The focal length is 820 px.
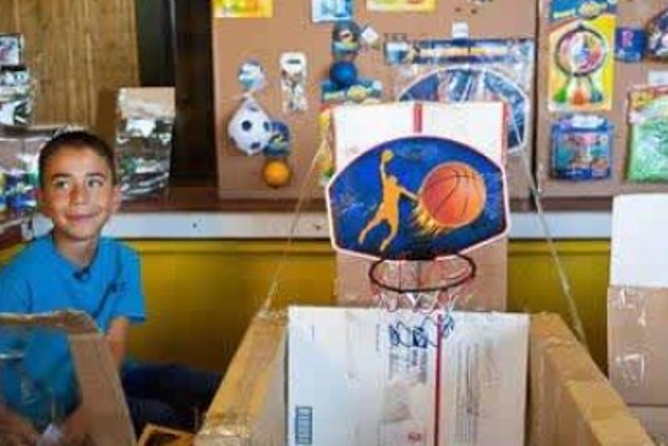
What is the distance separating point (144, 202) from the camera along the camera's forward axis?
74.6 inches

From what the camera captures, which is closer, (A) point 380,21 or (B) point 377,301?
(B) point 377,301

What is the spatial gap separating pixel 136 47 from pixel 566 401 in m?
2.41

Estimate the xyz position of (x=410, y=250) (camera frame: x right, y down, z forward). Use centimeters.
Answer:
(12, 4, 133)

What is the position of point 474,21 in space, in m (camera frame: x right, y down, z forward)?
(0.29, -0.42, 1.75)

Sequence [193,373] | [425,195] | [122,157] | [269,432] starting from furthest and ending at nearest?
[122,157]
[193,373]
[425,195]
[269,432]

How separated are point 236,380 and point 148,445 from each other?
7.5 inches

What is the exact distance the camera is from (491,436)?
1321mm

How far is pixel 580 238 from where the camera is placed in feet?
5.45

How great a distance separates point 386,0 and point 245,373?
37.7 inches

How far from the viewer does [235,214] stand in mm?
1711

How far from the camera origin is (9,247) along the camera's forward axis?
5.73 feet

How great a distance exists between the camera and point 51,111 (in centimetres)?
315

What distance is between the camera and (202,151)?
305 cm

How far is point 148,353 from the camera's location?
1836 millimetres

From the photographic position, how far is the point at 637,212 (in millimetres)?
1253

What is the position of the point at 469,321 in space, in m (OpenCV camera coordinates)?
(0.21, 0.16, 1.31)

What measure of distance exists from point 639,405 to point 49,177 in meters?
1.05

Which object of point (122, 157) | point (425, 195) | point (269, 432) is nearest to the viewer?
point (269, 432)

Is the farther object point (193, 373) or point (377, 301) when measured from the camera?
point (193, 373)

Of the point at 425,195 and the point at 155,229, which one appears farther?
the point at 155,229

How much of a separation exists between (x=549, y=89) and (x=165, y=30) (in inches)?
67.8

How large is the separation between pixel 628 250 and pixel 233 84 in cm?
93
